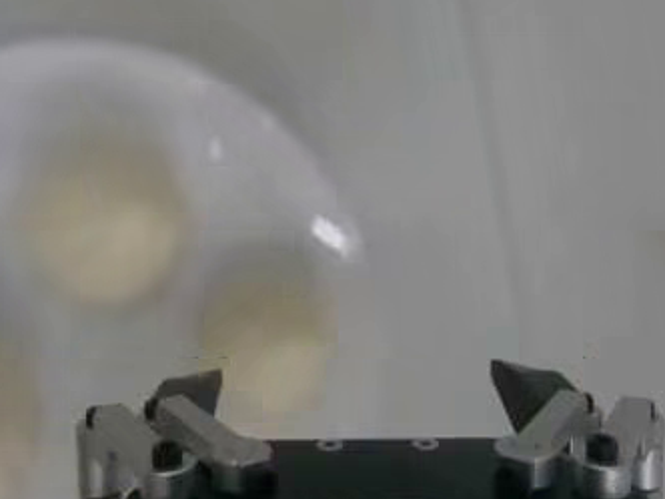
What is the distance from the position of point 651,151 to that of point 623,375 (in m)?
0.17

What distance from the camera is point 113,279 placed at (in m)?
0.33

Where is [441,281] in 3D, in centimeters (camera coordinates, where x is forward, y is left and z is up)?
(48.2, -7.9, -2.3)

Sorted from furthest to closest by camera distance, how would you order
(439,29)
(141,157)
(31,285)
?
1. (439,29)
2. (141,157)
3. (31,285)

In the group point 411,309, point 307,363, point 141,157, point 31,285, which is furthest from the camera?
point 411,309

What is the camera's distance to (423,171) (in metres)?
0.49

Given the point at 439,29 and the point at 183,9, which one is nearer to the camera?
the point at 183,9

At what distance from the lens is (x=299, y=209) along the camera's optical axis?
0.40m

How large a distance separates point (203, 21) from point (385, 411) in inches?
10.55

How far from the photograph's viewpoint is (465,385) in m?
0.48

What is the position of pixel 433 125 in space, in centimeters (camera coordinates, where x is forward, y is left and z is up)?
(50.1, -7.7, 9.5)

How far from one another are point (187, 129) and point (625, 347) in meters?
0.35

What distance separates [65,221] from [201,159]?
0.08 meters

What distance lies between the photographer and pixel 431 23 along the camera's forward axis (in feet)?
1.71

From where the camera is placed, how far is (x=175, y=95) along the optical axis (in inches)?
13.91

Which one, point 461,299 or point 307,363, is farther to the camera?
point 461,299

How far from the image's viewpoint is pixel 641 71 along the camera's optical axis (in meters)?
0.47

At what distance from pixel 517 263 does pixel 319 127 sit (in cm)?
21.3

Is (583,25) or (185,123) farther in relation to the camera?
(583,25)

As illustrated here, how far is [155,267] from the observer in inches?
13.67

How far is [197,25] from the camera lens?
0.39 m

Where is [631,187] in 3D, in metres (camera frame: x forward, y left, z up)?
(0.480, -0.219, 0.046)

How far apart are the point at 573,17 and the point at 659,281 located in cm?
21.4
